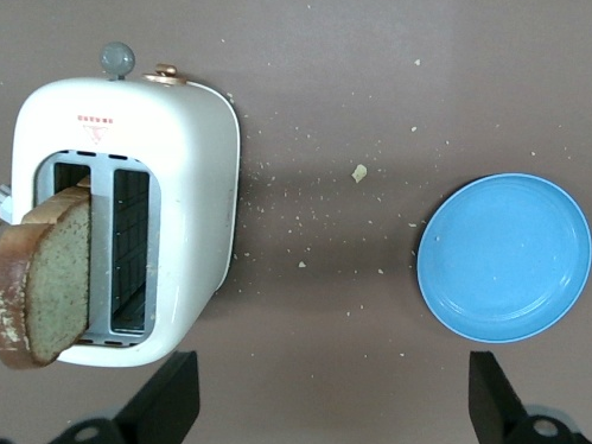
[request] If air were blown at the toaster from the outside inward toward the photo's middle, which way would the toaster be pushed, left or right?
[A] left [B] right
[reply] [B]
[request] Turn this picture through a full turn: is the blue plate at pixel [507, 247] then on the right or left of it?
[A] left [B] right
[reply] [B]
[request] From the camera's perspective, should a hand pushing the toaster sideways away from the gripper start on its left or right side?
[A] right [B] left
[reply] [A]
